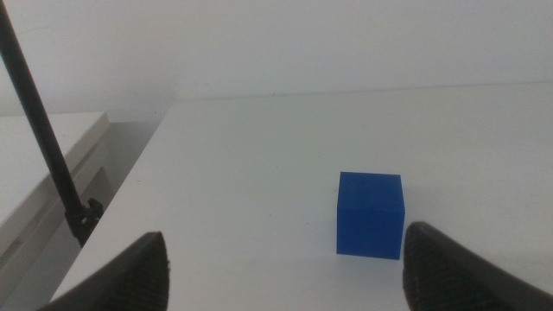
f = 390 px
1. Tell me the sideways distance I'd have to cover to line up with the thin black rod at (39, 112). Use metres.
0.250 metres to the left.
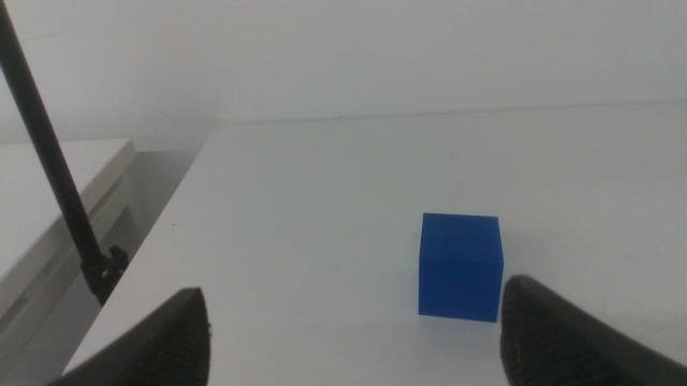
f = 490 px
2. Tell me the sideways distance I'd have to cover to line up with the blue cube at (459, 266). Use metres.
0.069 metres to the right.
